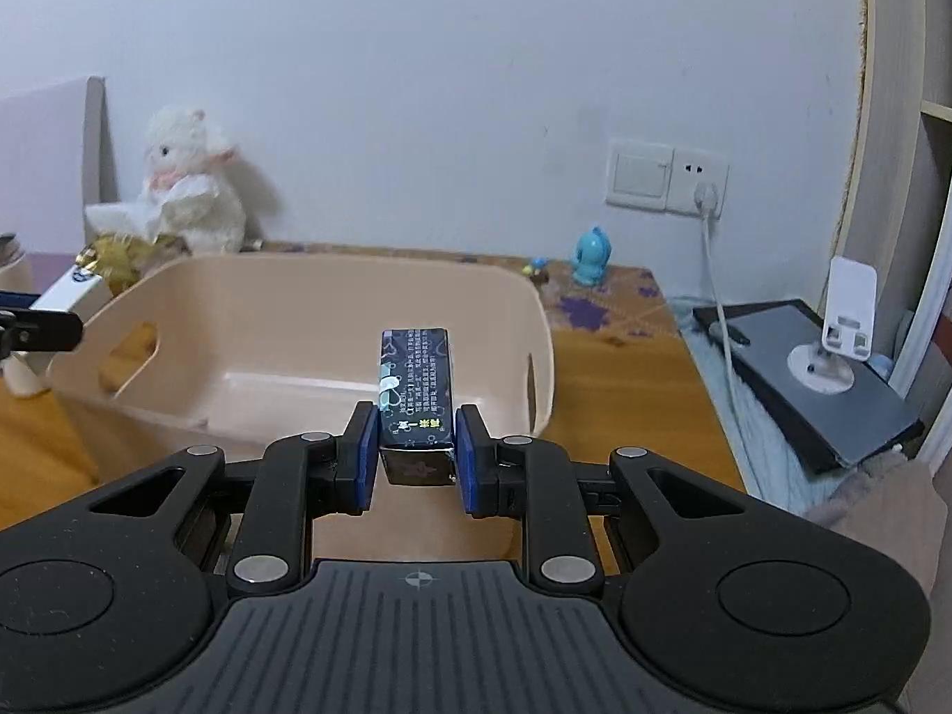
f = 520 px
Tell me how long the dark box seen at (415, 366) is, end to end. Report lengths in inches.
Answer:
1.7
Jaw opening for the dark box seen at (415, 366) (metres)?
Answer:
0.019
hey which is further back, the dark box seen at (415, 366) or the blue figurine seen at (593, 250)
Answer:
blue figurine
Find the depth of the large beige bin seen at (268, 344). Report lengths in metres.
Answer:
0.433
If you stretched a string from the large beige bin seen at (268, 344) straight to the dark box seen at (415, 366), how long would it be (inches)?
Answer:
12.7
